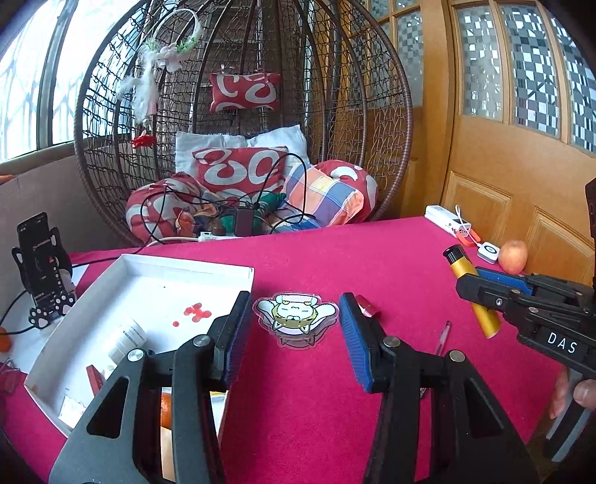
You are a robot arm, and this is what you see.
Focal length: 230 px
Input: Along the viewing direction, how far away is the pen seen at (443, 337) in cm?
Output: Approximately 25.4 cm
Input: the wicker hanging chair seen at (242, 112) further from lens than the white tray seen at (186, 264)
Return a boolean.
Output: True
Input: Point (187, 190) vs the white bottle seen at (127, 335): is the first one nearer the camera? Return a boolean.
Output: False
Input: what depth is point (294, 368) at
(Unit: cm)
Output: Approximately 23.2 cm
